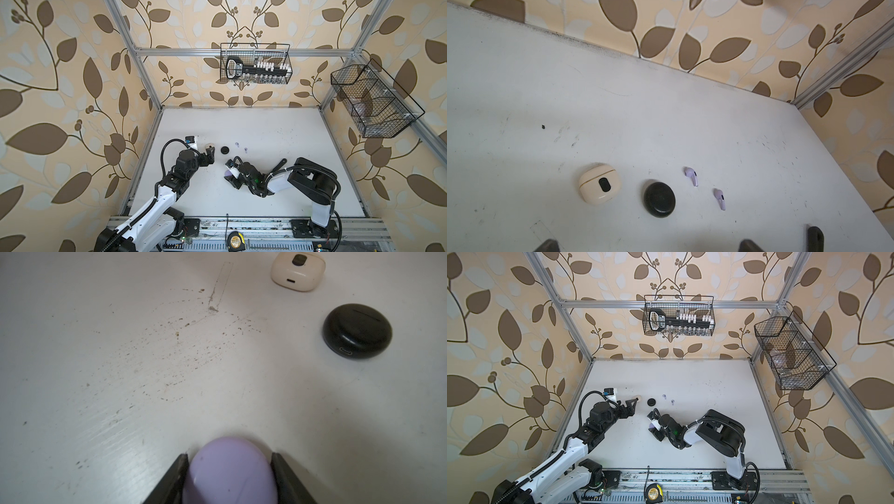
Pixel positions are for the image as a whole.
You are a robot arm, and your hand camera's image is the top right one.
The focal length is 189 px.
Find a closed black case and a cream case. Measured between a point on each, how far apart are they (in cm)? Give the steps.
Closed black case: at (659, 199), depth ~ 27.5 cm
Cream case: at (599, 183), depth ~ 24.7 cm
Gap across the image ~ 8.5 cm
Depth gap = 27.5 - 24.7 = 2.8 cm
Straight-line distance = sqrt(gap across the image**2 + depth gap**2) = sqrt(8.5**2 + 2.8**2) = 8.9 cm
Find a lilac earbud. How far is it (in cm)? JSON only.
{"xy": [691, 176], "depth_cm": 34.0}
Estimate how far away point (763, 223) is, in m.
0.35
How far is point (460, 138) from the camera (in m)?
0.24
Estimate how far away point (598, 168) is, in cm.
26.6
